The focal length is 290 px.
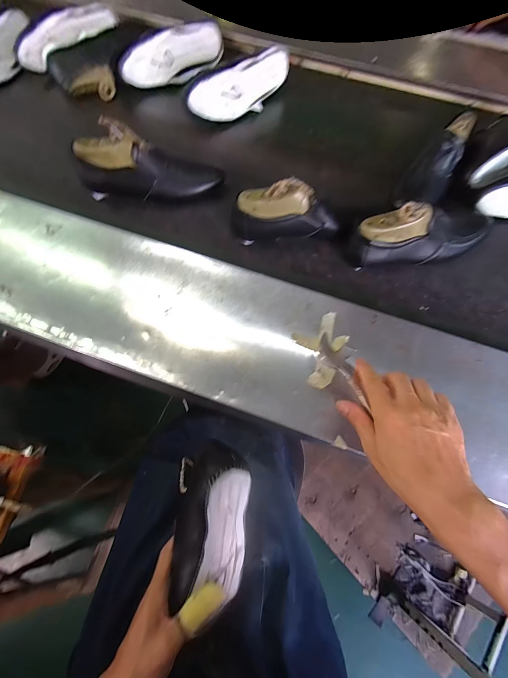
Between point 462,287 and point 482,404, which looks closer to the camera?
point 482,404

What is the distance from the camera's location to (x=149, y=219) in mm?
592

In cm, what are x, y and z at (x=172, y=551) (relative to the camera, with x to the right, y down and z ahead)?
(-11.0, 28.8, 39.1)

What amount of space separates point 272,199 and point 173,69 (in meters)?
0.551

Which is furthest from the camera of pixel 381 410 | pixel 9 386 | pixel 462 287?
pixel 9 386

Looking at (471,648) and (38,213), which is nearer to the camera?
(38,213)

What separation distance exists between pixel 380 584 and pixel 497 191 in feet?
3.354

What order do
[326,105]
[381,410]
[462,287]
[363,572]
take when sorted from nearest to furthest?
[381,410]
[462,287]
[326,105]
[363,572]

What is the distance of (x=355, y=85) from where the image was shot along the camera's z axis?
29.47 inches

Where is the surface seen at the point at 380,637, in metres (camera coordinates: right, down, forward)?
(0.382, 0.903, 0.873)

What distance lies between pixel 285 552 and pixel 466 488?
0.268 m

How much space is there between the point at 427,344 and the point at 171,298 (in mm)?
417

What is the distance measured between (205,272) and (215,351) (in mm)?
146

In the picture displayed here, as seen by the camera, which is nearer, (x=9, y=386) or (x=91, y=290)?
(x=91, y=290)

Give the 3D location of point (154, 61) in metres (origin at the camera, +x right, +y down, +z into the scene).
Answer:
(-0.240, -0.665, 0.692)

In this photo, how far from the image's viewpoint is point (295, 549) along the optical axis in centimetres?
41.9

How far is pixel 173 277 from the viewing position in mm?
493

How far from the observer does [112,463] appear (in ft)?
3.429

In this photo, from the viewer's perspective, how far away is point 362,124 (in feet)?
2.235

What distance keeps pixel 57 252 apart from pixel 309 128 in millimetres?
621

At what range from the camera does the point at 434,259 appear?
53.2 cm

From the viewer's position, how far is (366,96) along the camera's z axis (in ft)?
2.399

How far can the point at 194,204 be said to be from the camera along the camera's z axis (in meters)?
0.585
